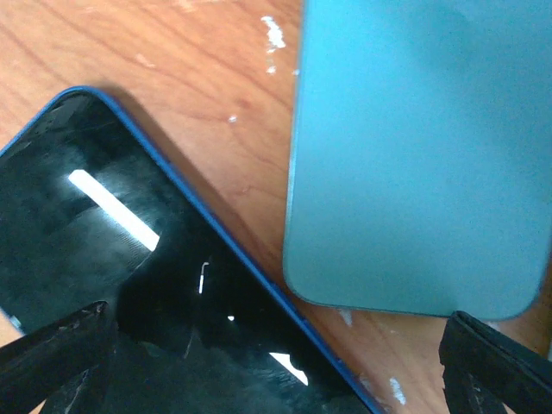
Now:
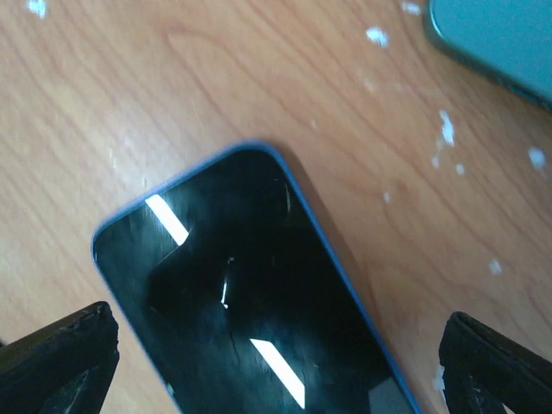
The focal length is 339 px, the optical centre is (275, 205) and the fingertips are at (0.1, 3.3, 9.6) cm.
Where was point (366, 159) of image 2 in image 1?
[203, 82]
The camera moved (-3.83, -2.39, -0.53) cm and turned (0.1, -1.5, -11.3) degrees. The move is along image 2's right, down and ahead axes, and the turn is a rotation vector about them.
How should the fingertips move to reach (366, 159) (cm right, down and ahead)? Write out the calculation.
Match in image 1: (203, 82)
Lens distortion: small
With the camera's turn undone = (203, 82) rotated by (-0.1, 1.5, 11.3) degrees = (237, 72)
Disparity in x = 237 - 366 = -129 px
Pixels from centre = 237 - 275 = -38 px
Depth = (focal length * move right - pixels from centre * move ahead) / disparity = (339 * (-3.83) - (-38) * (-0.53)) / (-129) = (-1298.37 - 20.14) / (-129) = -1318.51 / (-129) = 10.2 cm
Right of the camera = (x - centre x) * depth / focal length = (366 - 275) * 10.2 / 339 = 2.7 cm
Down from the camera = (y - centre y) * depth / focal length = (159 - 205) * 10.2 / 339 = -1.4 cm
From the fingertips = (right, down, depth) - fingertips = (2.7, -1.4, 10.2) - (0.1, 3.3, 9.6) = (2.6, -4.7, 0.6) cm
Would the fingertips close on that exact spot? no
